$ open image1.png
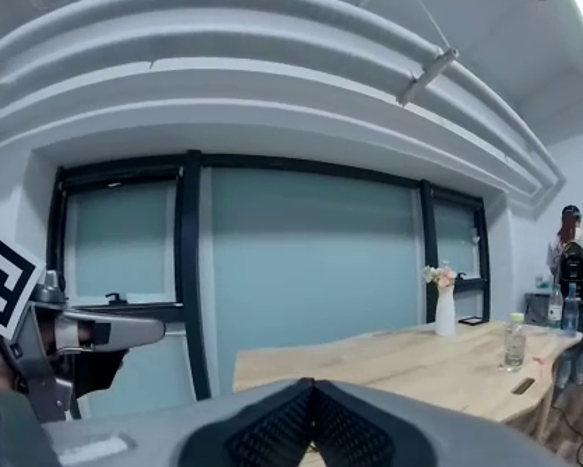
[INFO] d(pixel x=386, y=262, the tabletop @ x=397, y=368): 1.06 m
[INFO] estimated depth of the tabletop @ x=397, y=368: 0.56 m
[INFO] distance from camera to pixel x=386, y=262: 1.53 m
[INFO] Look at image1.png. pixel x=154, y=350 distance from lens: 1.04 m
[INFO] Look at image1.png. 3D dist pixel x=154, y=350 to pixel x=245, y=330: 0.59 m
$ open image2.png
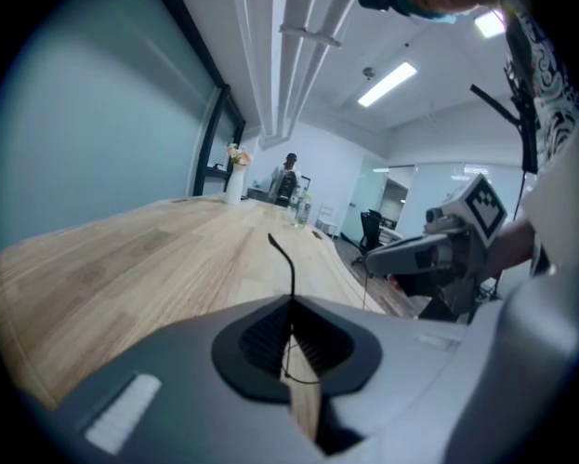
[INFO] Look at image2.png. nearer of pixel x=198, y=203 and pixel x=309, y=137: pixel x=198, y=203
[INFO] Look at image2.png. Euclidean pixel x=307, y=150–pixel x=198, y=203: 3.31 m
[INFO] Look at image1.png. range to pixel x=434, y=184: 1.72 m
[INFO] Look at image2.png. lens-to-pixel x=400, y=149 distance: 2.94 m
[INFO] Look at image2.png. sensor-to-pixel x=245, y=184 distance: 2.34 m
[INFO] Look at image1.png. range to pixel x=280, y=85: 1.07 m
